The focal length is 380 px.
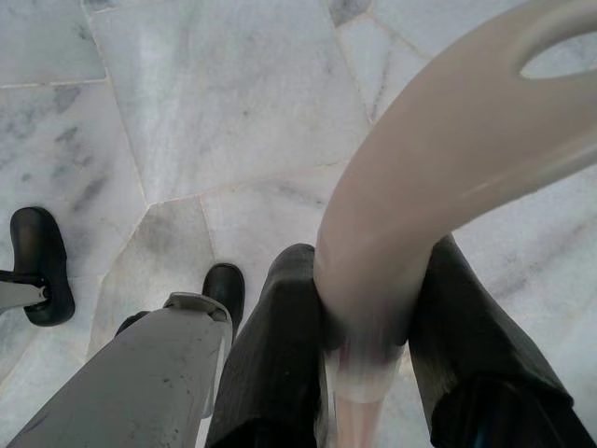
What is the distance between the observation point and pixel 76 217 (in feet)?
2.081

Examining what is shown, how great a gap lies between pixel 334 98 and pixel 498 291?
47.3 centimetres

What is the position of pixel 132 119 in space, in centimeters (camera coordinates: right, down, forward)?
(-27.5, -16.7, 63.1)

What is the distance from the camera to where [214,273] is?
64.4cm

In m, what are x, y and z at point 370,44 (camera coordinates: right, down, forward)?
(0.126, -0.299, 0.646)

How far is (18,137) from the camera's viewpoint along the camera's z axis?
62.3 cm

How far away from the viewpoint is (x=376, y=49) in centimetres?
64.8

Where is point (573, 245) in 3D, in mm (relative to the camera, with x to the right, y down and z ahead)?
(518, 52, 704)

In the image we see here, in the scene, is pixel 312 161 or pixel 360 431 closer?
pixel 360 431

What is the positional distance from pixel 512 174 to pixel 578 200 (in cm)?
78.2

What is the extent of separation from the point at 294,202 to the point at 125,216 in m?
0.289

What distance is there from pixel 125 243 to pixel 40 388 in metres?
0.299

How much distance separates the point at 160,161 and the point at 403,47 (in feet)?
1.513

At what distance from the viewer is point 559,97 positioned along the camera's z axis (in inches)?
2.63

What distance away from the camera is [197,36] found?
0.627 metres

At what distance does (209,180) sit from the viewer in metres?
0.648

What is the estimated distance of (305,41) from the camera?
63.8 centimetres

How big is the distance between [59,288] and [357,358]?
69.1 cm

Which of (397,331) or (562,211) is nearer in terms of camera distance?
(397,331)

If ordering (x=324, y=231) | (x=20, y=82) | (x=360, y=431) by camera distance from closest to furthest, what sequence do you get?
(x=324, y=231)
(x=360, y=431)
(x=20, y=82)

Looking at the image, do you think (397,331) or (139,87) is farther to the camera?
(139,87)

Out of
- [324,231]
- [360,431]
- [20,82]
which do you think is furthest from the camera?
[20,82]

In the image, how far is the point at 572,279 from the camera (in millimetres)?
713
